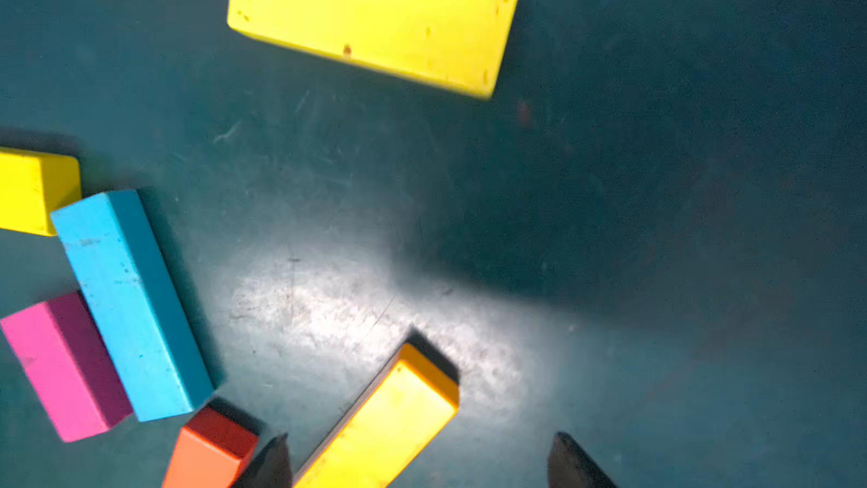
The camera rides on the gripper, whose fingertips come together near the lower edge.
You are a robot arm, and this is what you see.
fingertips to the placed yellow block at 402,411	4.5 centimetres.
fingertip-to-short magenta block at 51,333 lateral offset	15.5 centimetres to the left.
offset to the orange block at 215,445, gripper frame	8.5 centimetres to the left, 5.0 centimetres down, 4.6 centimetres forward.
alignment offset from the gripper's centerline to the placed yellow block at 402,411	0.4 centimetres to the left, 2.3 centimetres down.
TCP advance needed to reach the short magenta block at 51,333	6.4 centimetres.
